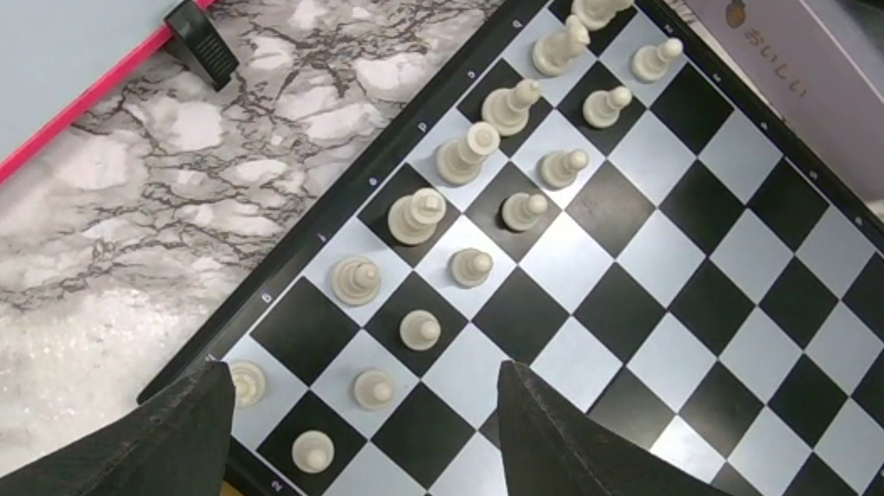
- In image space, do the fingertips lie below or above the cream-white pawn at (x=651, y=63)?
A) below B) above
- A)
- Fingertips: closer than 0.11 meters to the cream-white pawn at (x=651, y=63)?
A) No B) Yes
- A)
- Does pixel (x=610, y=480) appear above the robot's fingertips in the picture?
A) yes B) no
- B)
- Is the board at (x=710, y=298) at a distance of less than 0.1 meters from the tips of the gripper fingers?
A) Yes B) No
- B)
